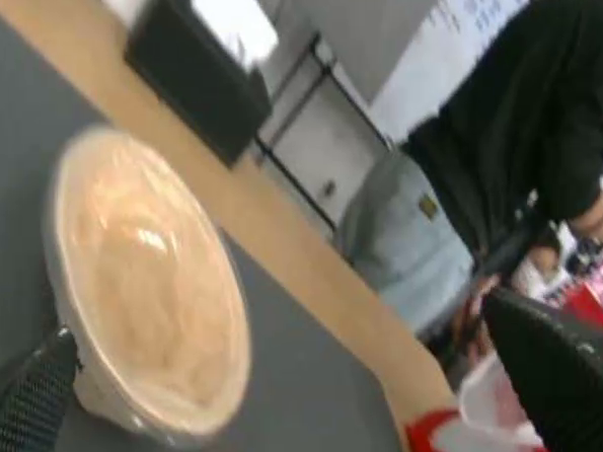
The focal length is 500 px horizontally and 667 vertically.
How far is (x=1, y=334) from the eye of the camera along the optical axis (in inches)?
10.06

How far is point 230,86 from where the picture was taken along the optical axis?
67.7 centimetres

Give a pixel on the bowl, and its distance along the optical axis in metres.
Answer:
[155, 284], 0.352 metres

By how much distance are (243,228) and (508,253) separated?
100.7 centimetres

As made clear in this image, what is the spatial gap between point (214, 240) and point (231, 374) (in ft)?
0.333

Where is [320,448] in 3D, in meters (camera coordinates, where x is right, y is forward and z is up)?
(0.018, 0.477, -0.163)

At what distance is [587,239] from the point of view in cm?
130.9

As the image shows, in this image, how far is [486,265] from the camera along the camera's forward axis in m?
1.425

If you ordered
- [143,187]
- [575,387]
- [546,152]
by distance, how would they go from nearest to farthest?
[575,387]
[143,187]
[546,152]

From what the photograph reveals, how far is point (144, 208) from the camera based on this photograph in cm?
36.5

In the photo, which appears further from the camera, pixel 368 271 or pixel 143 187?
pixel 368 271

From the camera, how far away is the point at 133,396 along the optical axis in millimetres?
227

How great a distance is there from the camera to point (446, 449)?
63.0 centimetres

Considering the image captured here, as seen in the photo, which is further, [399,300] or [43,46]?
[399,300]

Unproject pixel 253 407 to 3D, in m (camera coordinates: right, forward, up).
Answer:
(-0.042, 0.422, -0.119)

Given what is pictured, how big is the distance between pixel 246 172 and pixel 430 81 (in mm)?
2293

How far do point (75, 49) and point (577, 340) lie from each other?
572 mm

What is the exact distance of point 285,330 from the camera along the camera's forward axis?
56.7 centimetres
